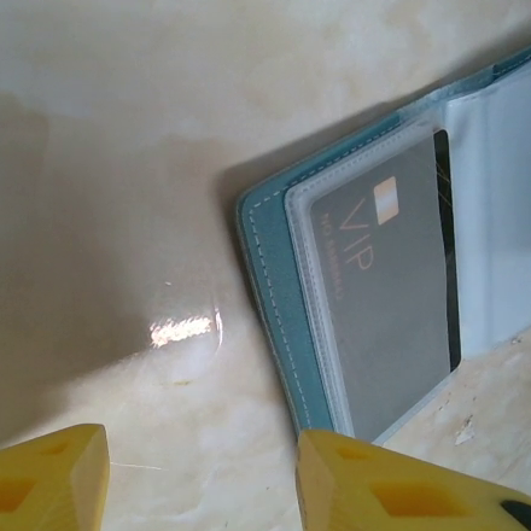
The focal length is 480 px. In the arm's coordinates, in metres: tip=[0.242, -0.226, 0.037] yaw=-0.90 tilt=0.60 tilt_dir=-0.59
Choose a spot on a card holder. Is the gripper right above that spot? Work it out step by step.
Card holder: pixel (361, 332)
Spot straight below the gripper: (147, 395)
Gap right in the image ~ 0.060 m
Gap up in the image ~ 0.007 m
Image right, in the arm's axes = (cos(yaw), sin(yaw)) = (cos(-0.90), sin(-0.90)) = (0.622, -0.783)
Image up, in the arm's axes = (-sin(yaw), cos(yaw)) = (0.783, 0.622)
Move = gap right * image right + gap up * image up = 0.060 * (0.622, -0.783) + 0.007 * (0.783, 0.622) = (0.043, -0.043) m
Goal = tip + move = (0.242, -0.226) + (0.043, -0.043) = (0.285, -0.269) m
Length of the move = sqrt(0.043**2 + (-0.043)**2) = 0.061 m
Lined up (within 0.02 m)? 0.061 >= 0.02, so no
